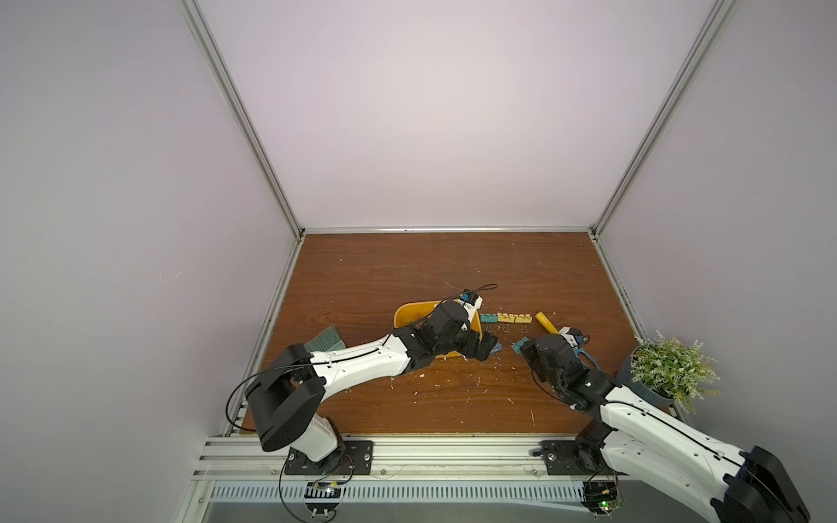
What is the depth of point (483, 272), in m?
1.110
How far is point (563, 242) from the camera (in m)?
1.215
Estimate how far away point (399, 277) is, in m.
1.101
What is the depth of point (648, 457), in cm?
56.2
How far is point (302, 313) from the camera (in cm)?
102.0
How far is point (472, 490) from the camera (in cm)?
71.0
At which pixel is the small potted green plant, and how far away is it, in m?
(695, 369), 0.684 m
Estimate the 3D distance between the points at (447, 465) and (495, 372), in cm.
25.8
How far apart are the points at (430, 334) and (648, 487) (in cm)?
46.5
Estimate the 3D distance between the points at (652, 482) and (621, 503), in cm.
19.4
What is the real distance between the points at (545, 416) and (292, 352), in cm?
66.2
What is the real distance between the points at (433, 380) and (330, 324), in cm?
35.9
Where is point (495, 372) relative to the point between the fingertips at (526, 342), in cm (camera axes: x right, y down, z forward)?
-7.9, 9.2, 2.7
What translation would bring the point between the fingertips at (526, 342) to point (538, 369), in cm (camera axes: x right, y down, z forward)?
-1.2, 3.0, -12.3
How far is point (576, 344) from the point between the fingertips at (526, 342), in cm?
13.2
